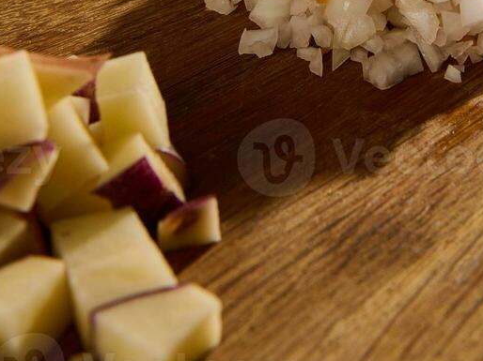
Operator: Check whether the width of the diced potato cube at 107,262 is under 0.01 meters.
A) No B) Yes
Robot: A
